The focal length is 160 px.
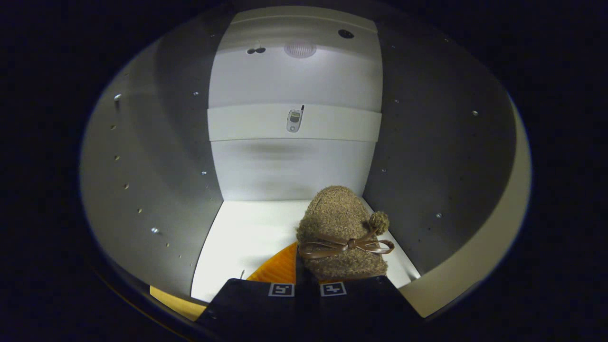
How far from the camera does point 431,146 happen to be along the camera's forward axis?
0.516 feet

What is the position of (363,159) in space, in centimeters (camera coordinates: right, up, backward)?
(11.8, 4.2, -31.4)

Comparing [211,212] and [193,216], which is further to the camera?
[211,212]

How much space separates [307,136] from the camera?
27.2 cm

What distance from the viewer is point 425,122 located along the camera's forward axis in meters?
0.158

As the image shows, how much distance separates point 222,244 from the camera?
0.201 meters

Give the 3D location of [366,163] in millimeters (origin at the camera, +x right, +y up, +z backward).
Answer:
(128, 35, -320)

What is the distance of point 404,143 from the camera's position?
21.5 cm

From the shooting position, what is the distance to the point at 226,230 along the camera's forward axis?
0.234 metres

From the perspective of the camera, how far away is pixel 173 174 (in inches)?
5.75

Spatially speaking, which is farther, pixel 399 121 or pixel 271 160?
pixel 271 160

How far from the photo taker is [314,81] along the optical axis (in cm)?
22.0

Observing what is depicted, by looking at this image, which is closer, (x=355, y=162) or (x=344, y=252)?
(x=344, y=252)

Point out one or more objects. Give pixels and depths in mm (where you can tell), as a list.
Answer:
- white back panel [294,166]: 301 mm
- white shelf [247,123]: 244 mm
- round lamp [299,49]
- fuzzy brown shoe [339,228]

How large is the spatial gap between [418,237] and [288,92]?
340 millimetres

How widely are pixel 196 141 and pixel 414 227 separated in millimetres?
382

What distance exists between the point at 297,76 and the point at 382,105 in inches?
6.85

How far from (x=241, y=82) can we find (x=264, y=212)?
0.282m
